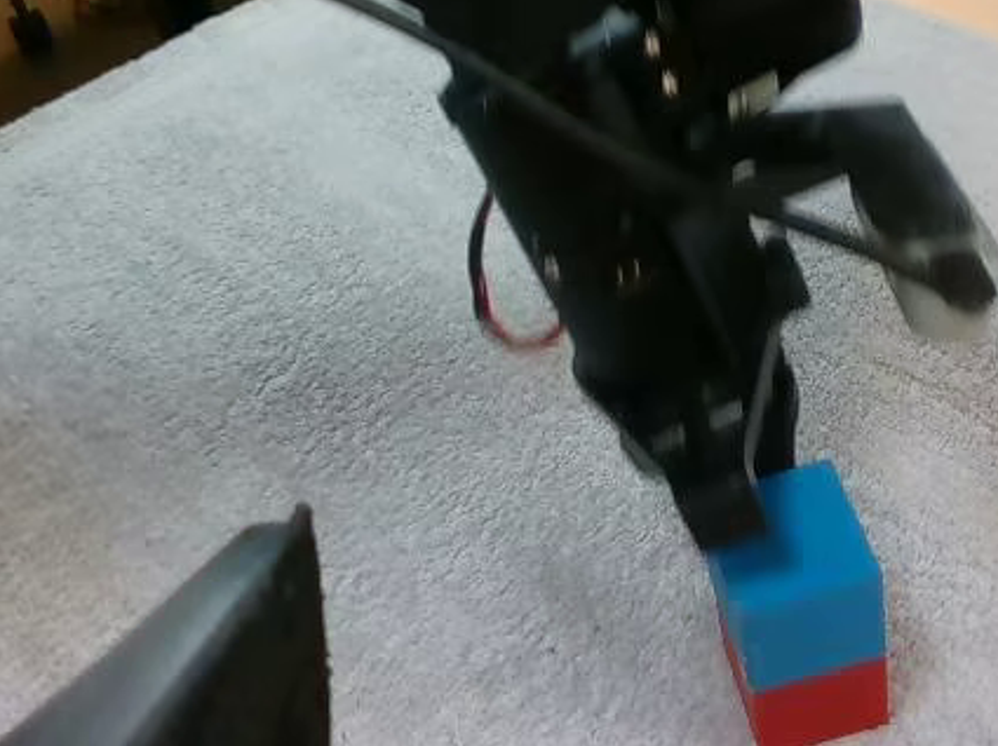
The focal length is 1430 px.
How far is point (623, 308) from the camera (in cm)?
36.6
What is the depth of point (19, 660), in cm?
47.8
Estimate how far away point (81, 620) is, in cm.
48.6
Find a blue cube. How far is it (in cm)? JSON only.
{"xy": [799, 592], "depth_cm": 37.0}
